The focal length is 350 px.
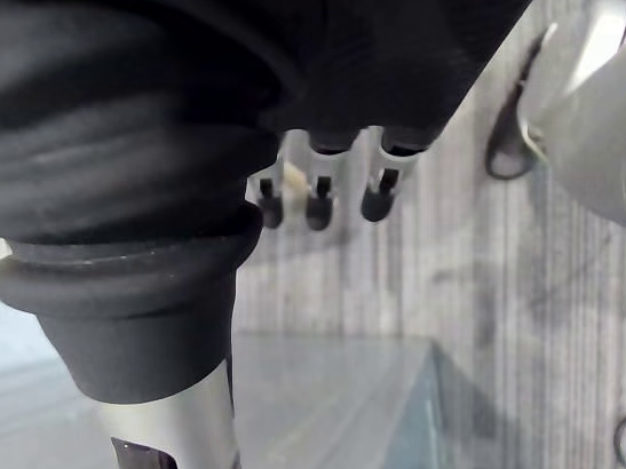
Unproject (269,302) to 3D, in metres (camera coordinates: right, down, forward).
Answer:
(-0.089, 0.139, 0.701)

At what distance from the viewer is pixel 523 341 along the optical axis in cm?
54.6

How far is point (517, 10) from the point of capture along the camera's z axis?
7.1cm

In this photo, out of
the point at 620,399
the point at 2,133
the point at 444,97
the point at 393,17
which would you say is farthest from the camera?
the point at 620,399

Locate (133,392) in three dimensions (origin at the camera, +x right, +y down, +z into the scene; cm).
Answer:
(-3.3, 2.9, 6.1)

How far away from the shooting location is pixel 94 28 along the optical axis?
3.8 cm

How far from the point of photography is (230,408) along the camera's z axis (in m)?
0.08

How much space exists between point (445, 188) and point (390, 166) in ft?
1.55

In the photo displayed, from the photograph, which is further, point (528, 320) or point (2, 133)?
point (528, 320)

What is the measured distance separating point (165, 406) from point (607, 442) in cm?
69.4

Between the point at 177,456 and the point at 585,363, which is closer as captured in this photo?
the point at 177,456

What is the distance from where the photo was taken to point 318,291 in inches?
26.05

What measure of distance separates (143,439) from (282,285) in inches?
24.72

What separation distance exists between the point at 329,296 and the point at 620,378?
449 millimetres

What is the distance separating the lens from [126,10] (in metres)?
0.04

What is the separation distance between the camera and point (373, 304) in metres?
0.63

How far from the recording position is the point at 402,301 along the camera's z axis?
0.61 meters

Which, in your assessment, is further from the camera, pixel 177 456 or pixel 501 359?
pixel 501 359

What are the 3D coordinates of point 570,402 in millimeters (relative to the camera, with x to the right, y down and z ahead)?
(386, 252, 523)

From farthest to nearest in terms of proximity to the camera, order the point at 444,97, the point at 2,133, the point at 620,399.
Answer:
the point at 620,399, the point at 444,97, the point at 2,133

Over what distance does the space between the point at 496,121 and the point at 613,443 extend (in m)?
0.51

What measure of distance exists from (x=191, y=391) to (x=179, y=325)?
0.055 ft

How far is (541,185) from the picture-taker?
53.5cm
